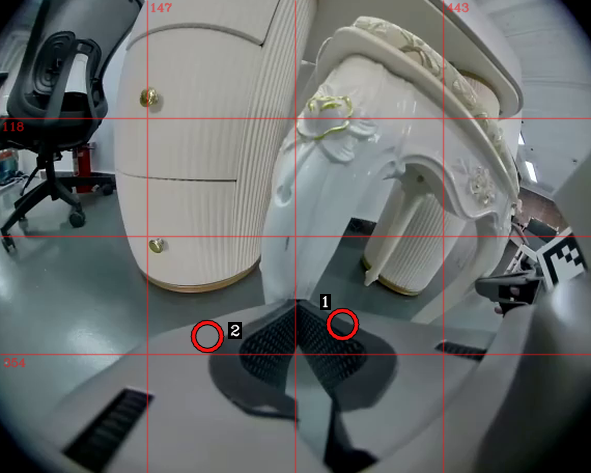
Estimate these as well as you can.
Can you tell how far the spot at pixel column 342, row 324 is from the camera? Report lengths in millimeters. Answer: 63
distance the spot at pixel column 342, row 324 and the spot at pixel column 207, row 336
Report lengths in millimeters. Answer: 56
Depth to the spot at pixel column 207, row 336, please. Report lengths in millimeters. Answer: 51
